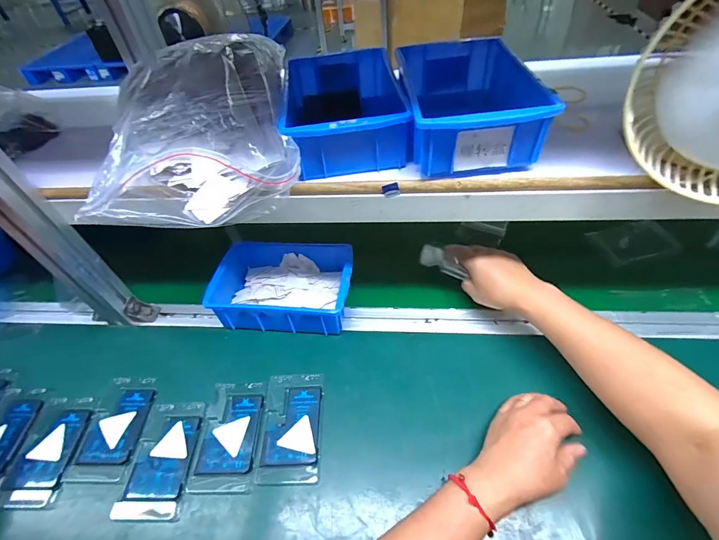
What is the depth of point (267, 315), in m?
0.526
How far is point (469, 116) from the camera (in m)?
0.378
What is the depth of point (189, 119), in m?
0.337
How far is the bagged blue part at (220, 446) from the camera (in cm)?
44.9
